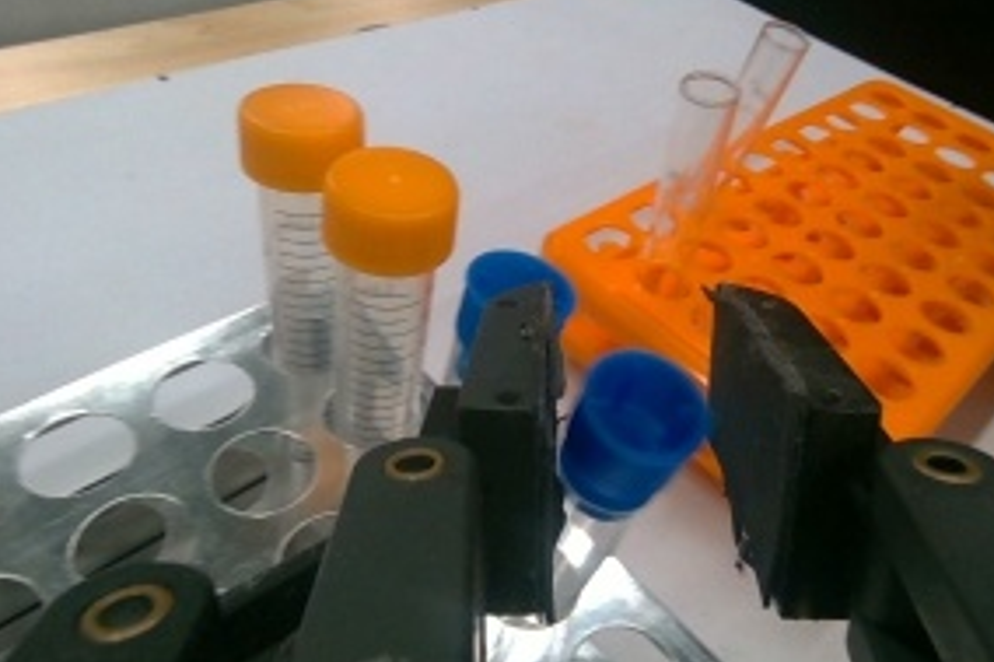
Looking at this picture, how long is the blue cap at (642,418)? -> 1.8 cm
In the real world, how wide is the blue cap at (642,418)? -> 1.2 cm
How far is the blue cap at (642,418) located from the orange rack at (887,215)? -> 23.9 cm
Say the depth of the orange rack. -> 28.6 cm
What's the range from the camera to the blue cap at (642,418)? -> 8.3 cm
